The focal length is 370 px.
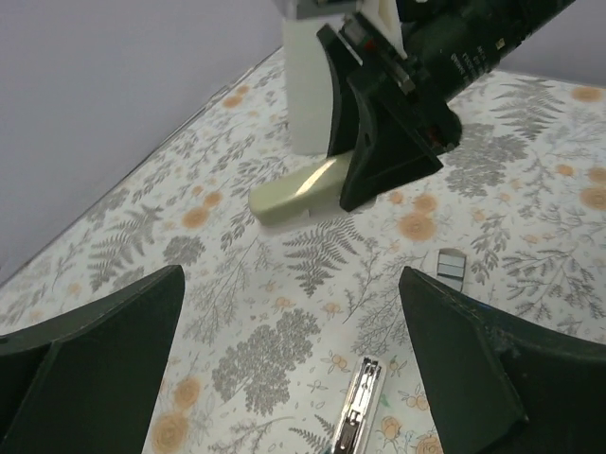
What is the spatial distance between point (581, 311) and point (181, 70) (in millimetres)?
708

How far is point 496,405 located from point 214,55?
0.790 m

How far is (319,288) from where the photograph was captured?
0.444 metres

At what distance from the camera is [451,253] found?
0.438m

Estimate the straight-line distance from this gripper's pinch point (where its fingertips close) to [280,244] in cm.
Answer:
34.6

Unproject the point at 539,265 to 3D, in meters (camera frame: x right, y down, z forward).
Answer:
(0.272, 0.039, 0.411)

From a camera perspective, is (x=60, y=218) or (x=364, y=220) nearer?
(x=364, y=220)

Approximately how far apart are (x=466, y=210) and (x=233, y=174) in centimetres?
34.7

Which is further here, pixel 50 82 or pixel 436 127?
pixel 50 82

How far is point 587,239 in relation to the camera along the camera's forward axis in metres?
0.418

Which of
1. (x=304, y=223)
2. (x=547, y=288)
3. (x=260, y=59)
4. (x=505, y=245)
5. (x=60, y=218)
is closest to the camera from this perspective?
(x=304, y=223)

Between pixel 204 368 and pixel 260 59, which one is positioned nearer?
pixel 204 368

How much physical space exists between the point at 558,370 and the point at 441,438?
0.061 metres

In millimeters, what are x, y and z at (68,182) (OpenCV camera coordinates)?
(-369, -79, 599)

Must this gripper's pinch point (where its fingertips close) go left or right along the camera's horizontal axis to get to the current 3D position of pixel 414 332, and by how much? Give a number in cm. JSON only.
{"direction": "right", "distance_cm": 4.4}

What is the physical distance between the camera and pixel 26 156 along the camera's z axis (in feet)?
1.760

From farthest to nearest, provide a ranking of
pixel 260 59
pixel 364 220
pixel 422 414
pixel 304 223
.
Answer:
pixel 260 59
pixel 364 220
pixel 422 414
pixel 304 223

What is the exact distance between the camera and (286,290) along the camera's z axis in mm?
451

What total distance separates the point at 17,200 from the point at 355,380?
545mm

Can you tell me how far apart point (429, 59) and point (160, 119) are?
0.596 metres

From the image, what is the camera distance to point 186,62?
27.21 inches

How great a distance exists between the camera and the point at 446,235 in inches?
17.96

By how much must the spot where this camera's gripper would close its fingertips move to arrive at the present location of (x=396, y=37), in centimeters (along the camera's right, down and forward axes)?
(5.6, -12.3, 5.2)

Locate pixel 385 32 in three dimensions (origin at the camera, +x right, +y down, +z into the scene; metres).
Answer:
(0.049, -0.107, 0.199)

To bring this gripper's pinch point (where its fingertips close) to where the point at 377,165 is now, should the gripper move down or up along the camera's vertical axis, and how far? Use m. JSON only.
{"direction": "up", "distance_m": 0.063}

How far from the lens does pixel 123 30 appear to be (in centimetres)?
57.9

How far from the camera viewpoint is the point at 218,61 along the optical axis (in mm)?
748
